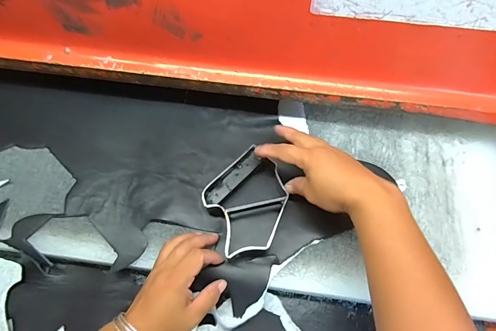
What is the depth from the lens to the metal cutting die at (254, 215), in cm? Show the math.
Edge pixels: (230, 164), (267, 250)
Actual size parallel to the image plane ≈ 12.3 cm
Apparent size = √((267 − 230)² + (250 − 164)²) = 94 px
Focal length ≈ 340 px
Depth = focal length × actual size / apparent size = 340 × 12.3 / 94 = 44.5 cm
